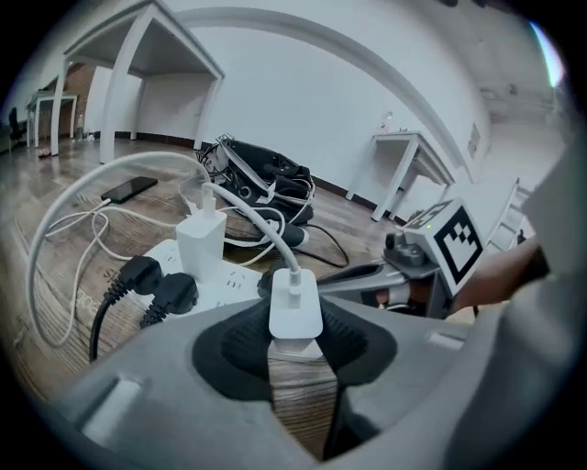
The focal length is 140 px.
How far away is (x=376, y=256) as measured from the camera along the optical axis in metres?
0.440

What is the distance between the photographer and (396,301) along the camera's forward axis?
4.24 inches

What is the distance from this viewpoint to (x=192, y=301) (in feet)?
0.330

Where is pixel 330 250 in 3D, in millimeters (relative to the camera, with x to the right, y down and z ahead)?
(99, 47, 359)

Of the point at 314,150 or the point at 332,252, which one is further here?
the point at 314,150

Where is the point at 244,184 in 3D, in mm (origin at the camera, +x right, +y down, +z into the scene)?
(-121, -118, 324)

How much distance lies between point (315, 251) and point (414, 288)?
0.238 m

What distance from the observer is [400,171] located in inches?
32.87

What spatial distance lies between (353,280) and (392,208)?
1998 mm

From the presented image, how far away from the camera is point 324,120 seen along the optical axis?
1075 mm

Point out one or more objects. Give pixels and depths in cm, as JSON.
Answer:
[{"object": "white table", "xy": [407, 162], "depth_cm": 79.2}, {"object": "charger", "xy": [296, 308], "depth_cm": 8.0}]

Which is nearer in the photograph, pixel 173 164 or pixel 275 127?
pixel 173 164

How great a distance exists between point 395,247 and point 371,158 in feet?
5.099

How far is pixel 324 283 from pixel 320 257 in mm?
156

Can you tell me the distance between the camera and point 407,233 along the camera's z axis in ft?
0.433

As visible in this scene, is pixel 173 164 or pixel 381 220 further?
pixel 381 220

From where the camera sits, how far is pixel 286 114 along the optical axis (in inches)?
40.40

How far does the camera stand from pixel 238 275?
15.6 cm
